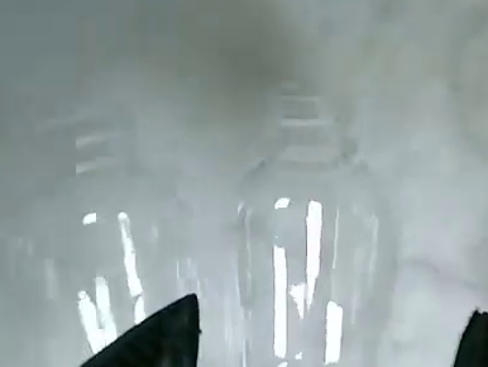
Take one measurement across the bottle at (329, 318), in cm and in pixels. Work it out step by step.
True span ≈ 4.3 cm
Edges: (242, 314), (383, 322)
Span in pixels = √((383 - 242)² + (322 - 314)²) = 141 px
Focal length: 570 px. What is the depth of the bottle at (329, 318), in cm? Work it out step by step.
Distance = focal length · true span / span in pixels = 570 · 4.3 / 141 = 17.4 cm
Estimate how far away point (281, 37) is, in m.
0.141
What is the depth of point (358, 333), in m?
0.172
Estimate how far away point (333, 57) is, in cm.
14.4
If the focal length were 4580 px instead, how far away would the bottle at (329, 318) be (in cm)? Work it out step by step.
Distance = focal length · true span / span in pixels = 4580 · 4.3 / 141 = 139.7 cm
